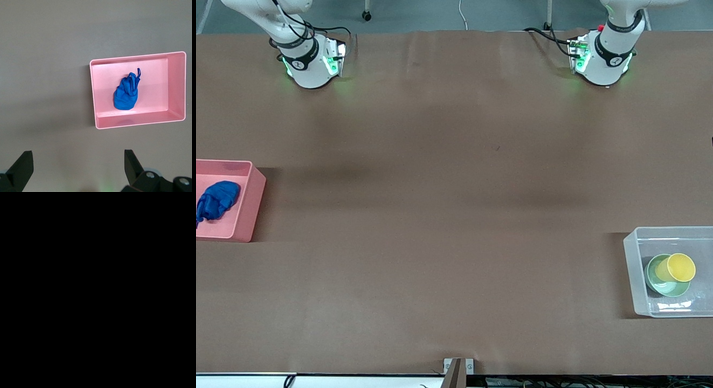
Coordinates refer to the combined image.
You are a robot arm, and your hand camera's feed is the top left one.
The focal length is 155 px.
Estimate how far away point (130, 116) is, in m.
0.622
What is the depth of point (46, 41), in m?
0.587
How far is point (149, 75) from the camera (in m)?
0.614
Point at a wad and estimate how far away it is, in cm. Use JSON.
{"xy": [126, 94], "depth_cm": 60.0}
